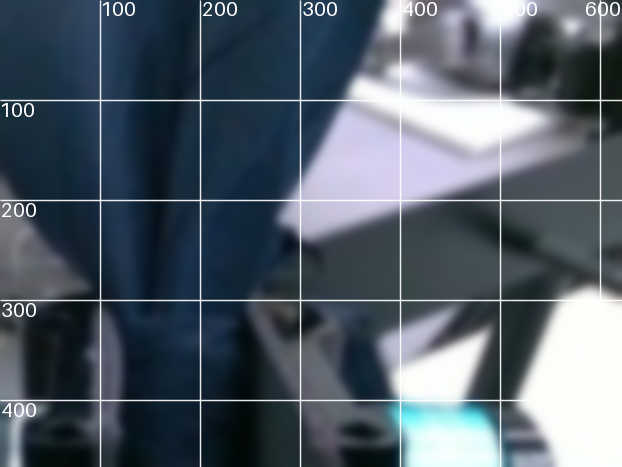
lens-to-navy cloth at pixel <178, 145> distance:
0.091 m
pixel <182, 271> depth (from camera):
0.091 m
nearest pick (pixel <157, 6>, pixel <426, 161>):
pixel <157, 6>
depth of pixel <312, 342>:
0.094 m
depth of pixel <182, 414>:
0.090 m
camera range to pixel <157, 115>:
0.092 m
